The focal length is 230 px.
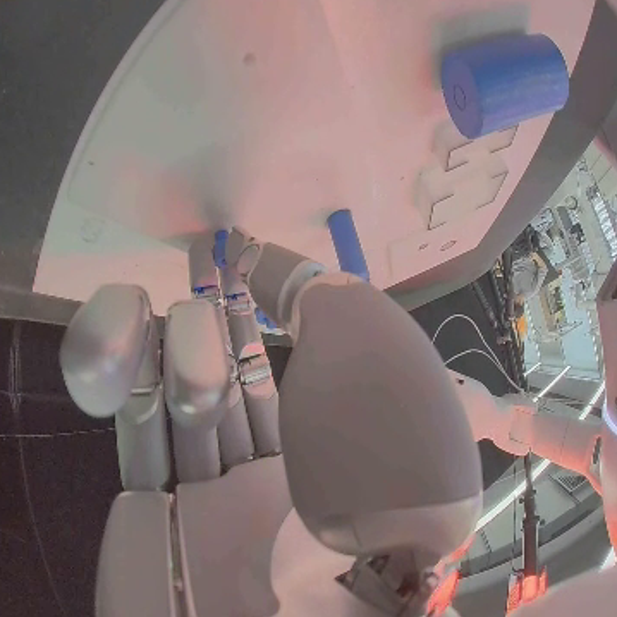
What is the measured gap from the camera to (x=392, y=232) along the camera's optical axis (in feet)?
0.690

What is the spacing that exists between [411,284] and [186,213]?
41.4 centimetres

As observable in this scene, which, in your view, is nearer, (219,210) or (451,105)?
(451,105)

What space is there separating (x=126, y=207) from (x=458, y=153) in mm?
195

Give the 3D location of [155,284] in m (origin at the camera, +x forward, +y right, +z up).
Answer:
(0.163, -0.124, 0.016)

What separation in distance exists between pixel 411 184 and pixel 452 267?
0.327m

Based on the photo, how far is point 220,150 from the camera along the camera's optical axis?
0.093 metres

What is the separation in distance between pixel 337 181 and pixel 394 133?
4.1 cm

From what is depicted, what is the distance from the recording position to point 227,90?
2.82 inches

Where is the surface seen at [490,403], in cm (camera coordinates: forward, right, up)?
(39.4, 39.4, -15.8)

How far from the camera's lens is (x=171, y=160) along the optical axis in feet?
0.284

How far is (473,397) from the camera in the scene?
1.245ft

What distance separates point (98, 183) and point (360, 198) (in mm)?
157

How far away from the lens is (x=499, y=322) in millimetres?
649

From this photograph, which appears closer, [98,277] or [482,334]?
[98,277]

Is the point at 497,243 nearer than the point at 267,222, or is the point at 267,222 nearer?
the point at 267,222

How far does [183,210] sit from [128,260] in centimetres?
5.6

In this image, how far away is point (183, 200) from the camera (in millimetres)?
109

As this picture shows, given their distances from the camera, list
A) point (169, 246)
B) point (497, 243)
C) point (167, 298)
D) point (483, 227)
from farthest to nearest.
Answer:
point (497, 243) > point (483, 227) > point (167, 298) > point (169, 246)

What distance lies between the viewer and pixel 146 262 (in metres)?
0.137

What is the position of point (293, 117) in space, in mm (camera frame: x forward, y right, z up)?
(91, -6, 69)

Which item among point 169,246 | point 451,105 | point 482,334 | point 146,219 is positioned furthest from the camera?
point 482,334

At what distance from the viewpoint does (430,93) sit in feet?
0.295
